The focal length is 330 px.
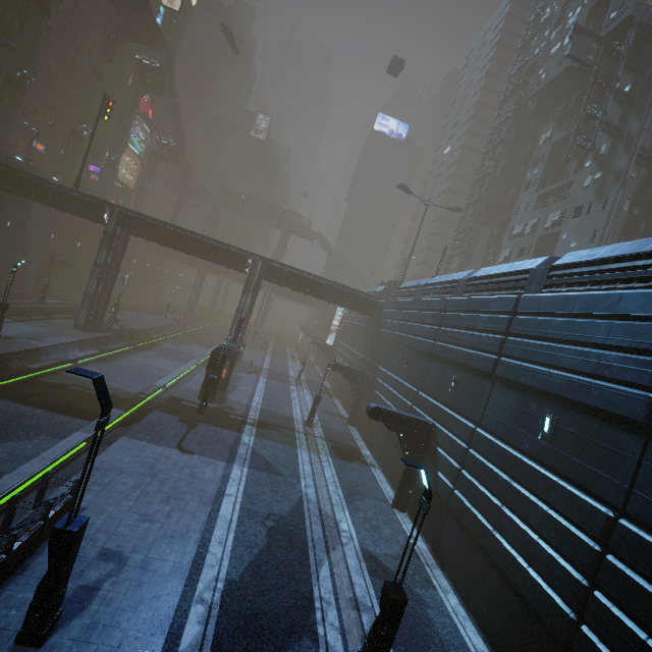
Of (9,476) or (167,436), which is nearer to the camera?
(9,476)

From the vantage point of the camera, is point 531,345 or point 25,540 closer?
point 25,540

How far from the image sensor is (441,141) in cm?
7744

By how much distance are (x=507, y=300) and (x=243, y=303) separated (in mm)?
24302

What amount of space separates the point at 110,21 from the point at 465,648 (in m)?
70.9

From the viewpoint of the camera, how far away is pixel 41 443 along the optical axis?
579 inches

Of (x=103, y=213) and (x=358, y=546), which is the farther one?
(x=103, y=213)

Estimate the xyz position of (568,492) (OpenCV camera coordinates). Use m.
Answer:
(7.00, 4.80, 9.39)

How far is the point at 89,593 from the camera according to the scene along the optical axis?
8062 millimetres

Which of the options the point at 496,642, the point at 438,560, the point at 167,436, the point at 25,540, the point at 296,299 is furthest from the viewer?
the point at 296,299

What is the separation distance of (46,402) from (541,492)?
23.8 m

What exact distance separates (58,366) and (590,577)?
29.7 m

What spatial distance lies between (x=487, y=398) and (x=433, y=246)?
55.8 m

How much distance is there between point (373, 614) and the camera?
10180 mm

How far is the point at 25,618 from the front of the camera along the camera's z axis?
666 centimetres

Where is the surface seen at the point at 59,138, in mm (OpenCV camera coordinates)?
(-41983, -29621, 51375)

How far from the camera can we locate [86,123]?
4638 centimetres

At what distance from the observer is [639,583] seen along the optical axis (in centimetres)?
730

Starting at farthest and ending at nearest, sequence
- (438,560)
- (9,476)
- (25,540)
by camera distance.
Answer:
(438,560), (9,476), (25,540)

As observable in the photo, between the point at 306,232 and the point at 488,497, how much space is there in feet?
243

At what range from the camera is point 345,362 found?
132ft

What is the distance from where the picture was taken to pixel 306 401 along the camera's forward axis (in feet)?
105

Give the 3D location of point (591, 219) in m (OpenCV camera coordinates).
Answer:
(23.82, -9.56, 29.27)
